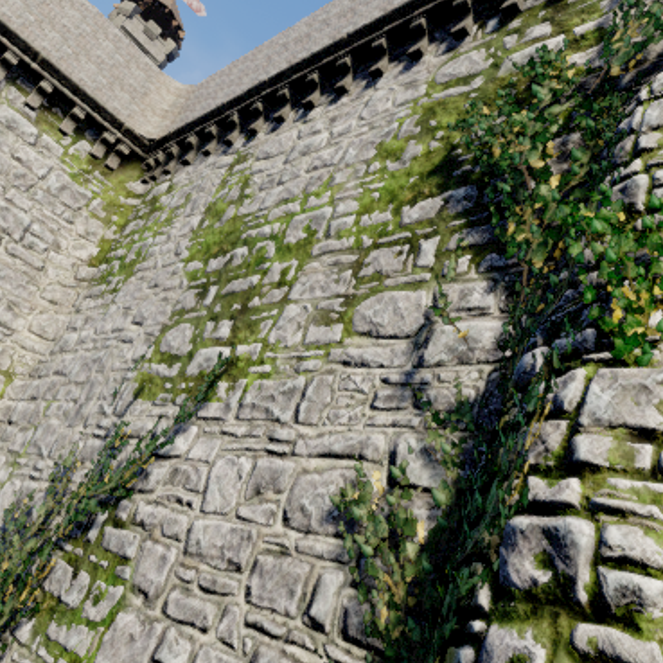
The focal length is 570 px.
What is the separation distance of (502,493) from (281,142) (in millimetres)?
10831

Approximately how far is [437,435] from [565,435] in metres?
2.04

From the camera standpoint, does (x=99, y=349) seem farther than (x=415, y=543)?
Yes

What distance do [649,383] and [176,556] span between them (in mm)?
6279

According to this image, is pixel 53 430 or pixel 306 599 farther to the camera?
pixel 53 430

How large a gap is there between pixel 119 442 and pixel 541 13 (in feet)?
32.4

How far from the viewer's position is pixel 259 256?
419 inches

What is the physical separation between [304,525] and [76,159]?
14.7 m

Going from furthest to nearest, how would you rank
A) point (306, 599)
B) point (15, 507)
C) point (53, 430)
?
point (53, 430), point (15, 507), point (306, 599)

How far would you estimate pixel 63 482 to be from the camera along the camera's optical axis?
10.6 meters

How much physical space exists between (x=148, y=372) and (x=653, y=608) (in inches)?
376

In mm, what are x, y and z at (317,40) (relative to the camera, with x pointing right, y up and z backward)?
(-300, 7005, -13485)

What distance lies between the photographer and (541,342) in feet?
16.3

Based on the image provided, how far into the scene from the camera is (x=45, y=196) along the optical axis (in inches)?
654

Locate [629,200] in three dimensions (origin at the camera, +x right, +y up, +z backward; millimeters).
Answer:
(2747, 1212, -4979)

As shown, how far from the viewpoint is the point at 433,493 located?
544 centimetres

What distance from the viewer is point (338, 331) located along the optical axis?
7.95 m

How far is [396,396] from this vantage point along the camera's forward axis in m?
6.61

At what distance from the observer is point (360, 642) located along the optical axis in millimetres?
5378

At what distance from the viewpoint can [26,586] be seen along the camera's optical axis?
32.4ft

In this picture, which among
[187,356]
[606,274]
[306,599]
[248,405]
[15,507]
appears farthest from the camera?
[15,507]

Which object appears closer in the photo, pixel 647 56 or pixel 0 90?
pixel 647 56

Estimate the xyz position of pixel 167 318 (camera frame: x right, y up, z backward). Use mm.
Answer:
(-3180, 294, -11777)
